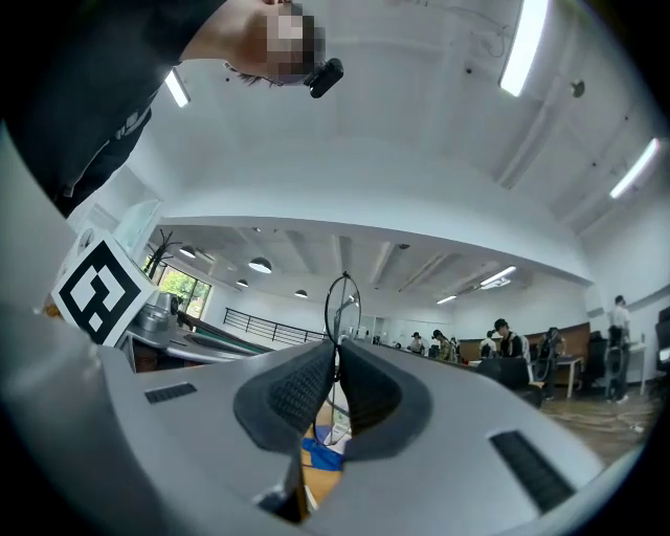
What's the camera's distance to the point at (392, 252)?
4.27 m.
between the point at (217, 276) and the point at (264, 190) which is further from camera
The point at (217, 276).
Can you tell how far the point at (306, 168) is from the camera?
1.72 m.
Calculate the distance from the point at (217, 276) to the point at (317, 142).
5.36 m.
